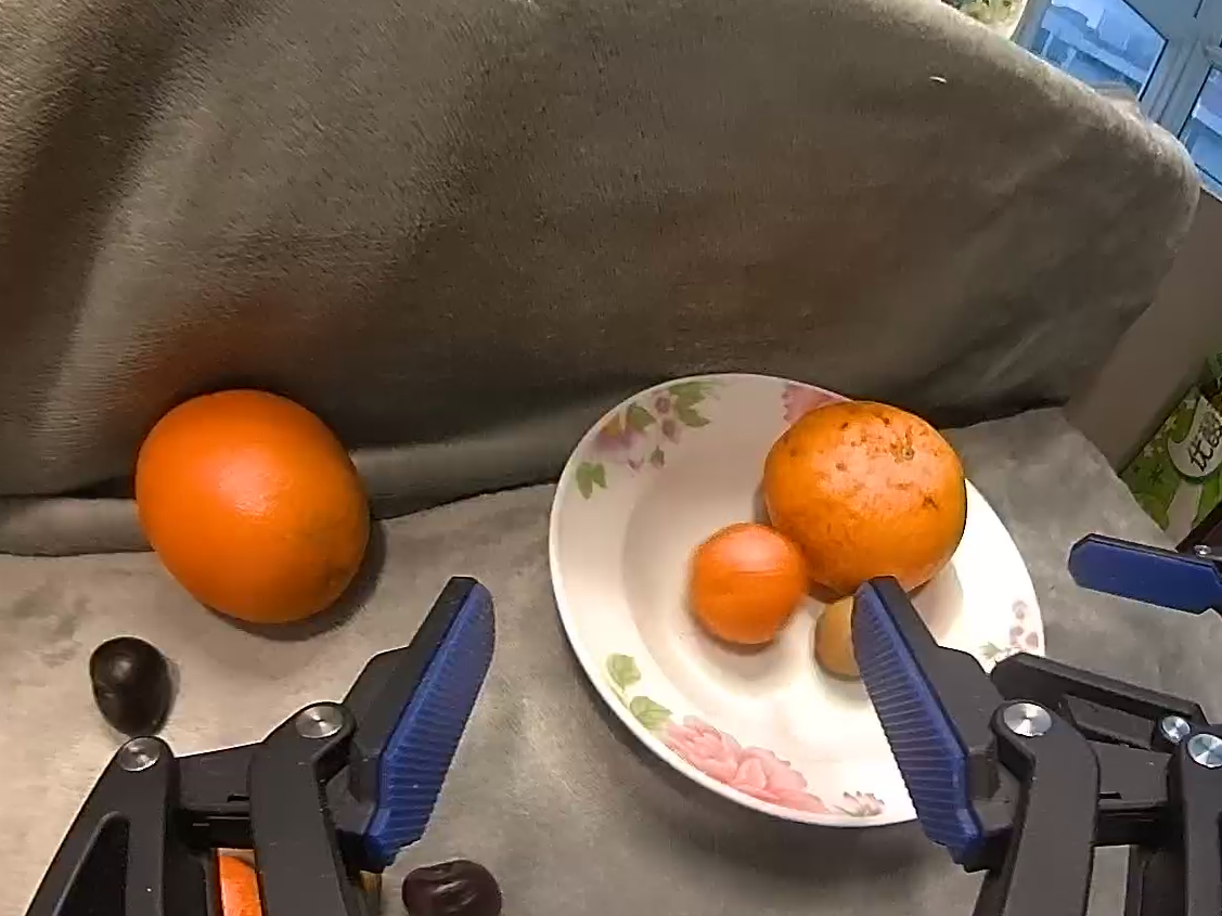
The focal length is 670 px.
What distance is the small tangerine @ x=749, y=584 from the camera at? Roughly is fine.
189 millimeters.
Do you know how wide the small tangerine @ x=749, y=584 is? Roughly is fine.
36 millimeters.
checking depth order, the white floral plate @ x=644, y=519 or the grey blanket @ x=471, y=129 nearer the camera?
The grey blanket.
